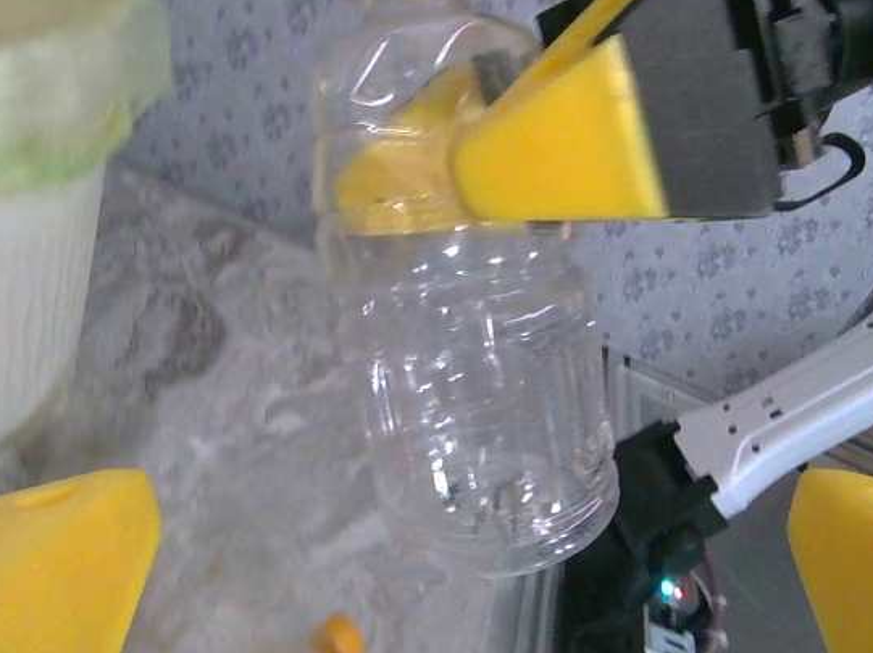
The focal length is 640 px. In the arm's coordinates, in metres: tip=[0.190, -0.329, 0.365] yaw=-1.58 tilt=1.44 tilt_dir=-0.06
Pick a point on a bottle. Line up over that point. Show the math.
Bottle: at (480, 366)
Spot straight below the gripper: below the image
Error right in the image: about 0.007 m
Error up in the image: about 0.045 m
Image right, in the arm's axes = (cos(yaw), sin(yaw)) = (cos(-1.58), sin(-1.58)) = (-0.009, -1.000)
Image up, in the arm's axes = (-sin(yaw), cos(yaw)) = (1.000, -0.009)
Move = error right * image right + error up * image up = 0.007 * (-0.009, -1.000) + 0.045 * (1.000, -0.009) = (0.045, -0.007) m
New position = tip + move = (0.190, -0.329) + (0.045, -0.007) = (0.235, -0.336) m
Distance to move = sqrt(0.045^2 + (-0.007)^2) = 0.046 m
Lined up already (within 0.02 m)? 0.046 >= 0.02, so no
